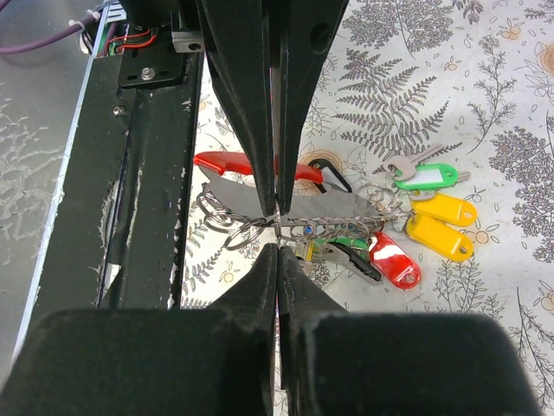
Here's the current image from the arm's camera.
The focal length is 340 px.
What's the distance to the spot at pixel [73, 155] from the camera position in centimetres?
32.7
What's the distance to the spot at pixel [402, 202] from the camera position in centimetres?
26.6
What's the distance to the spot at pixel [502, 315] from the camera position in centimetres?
22.7
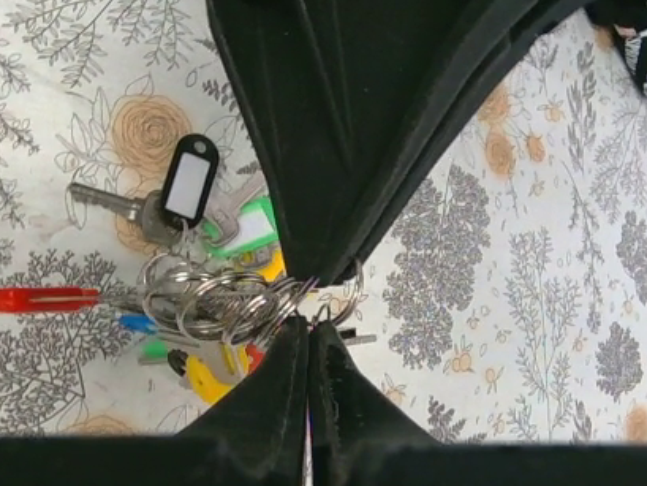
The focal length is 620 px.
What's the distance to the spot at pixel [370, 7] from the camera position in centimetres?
13.1
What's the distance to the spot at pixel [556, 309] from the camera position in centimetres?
43.4
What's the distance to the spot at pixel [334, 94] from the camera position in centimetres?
13.7
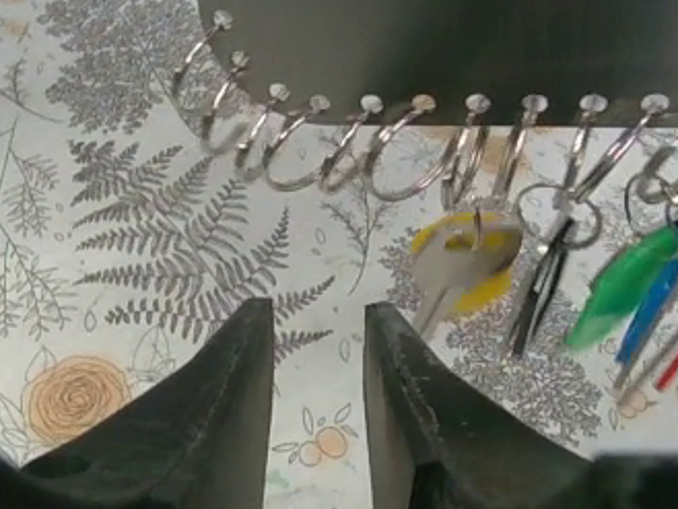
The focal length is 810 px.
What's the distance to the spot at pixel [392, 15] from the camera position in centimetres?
13.6
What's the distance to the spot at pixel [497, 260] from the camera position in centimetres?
16.7
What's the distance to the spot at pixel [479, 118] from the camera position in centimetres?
14.3
